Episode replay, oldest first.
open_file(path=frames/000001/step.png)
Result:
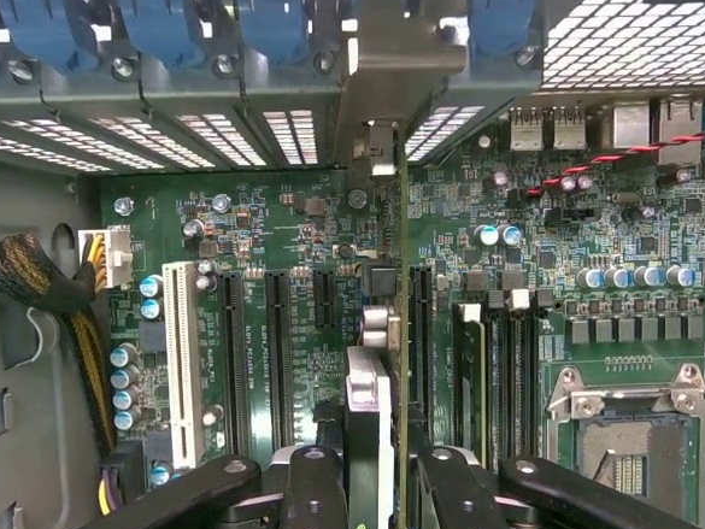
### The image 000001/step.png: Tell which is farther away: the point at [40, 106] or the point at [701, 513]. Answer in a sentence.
Between the point at [40, 106] and the point at [701, 513], the greater distance from the camera belongs to the point at [701, 513].

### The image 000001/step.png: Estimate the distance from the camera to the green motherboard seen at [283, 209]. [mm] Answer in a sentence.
The camera's distance to the green motherboard seen at [283, 209] comes out to 205 mm.

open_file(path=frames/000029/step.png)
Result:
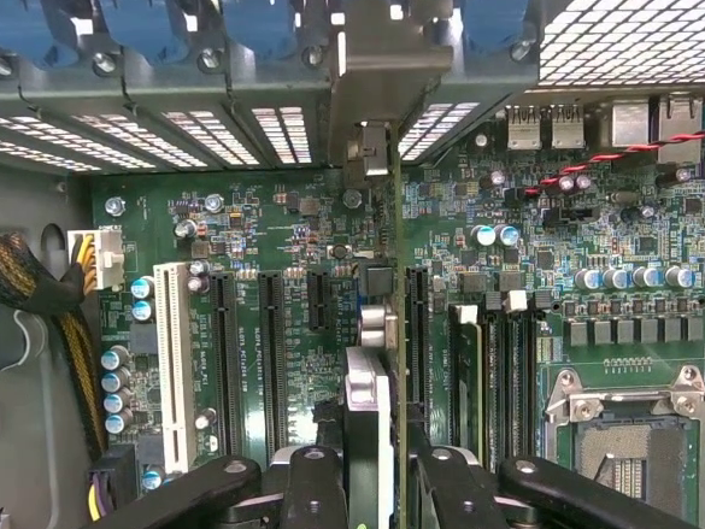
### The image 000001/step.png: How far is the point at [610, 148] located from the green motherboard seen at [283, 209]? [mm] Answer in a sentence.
The actual distance between the point at [610, 148] and the green motherboard seen at [283, 209] is close to 133 mm.

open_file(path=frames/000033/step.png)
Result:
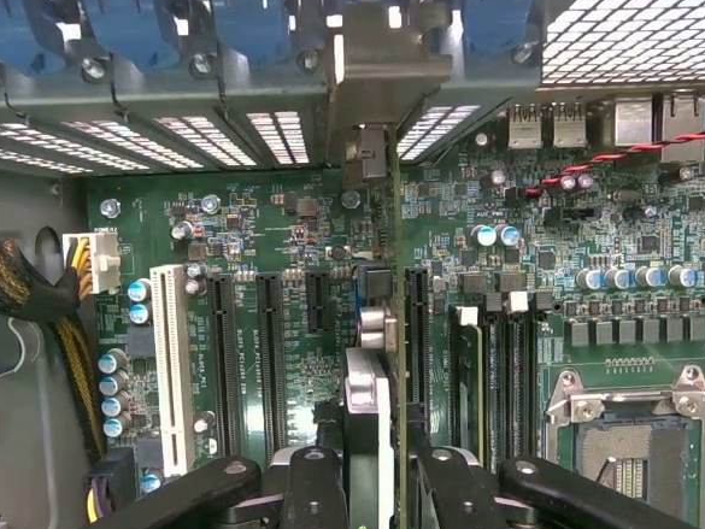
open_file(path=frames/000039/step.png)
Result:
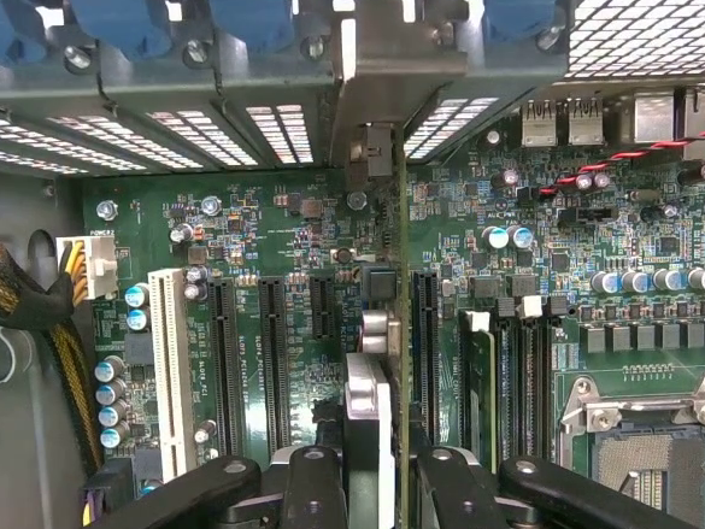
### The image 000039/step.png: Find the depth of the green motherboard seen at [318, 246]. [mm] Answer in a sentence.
Looking through the camera, the green motherboard seen at [318, 246] is about 193 mm away.

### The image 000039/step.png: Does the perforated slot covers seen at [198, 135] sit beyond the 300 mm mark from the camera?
Nope.

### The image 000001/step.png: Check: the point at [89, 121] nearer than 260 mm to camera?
Yep.

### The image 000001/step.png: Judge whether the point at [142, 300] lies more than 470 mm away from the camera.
Nope.

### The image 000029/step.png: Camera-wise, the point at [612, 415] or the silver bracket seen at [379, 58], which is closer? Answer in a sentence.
In the depth comparison of the point at [612, 415] and the silver bracket seen at [379, 58], the closer one is the silver bracket seen at [379, 58].

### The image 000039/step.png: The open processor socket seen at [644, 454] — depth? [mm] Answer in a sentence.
From the lens, the open processor socket seen at [644, 454] is about 203 mm away.

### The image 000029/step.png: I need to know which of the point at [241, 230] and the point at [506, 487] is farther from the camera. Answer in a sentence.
Of the point at [241, 230] and the point at [506, 487], the one farther from the camera is the point at [241, 230].

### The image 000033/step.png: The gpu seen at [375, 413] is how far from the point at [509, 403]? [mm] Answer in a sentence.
A string stretched from the point at [509, 403] to the gpu seen at [375, 413] would measure 110 mm.

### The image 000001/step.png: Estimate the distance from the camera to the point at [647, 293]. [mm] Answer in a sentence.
Relative to the camera, the point at [647, 293] sits at a depth of 214 mm.

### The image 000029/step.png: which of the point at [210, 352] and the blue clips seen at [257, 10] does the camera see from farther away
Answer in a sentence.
When the point at [210, 352] and the blue clips seen at [257, 10] are compared by camera distance, the farther is the point at [210, 352].

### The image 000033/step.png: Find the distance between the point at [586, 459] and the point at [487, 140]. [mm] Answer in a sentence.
The vector from the point at [586, 459] to the point at [487, 140] has a length of 147 mm.

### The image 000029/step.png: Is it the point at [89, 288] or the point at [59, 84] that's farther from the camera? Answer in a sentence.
Comparing the point at [59, 84] and the point at [89, 288], the more distant object is the point at [89, 288].

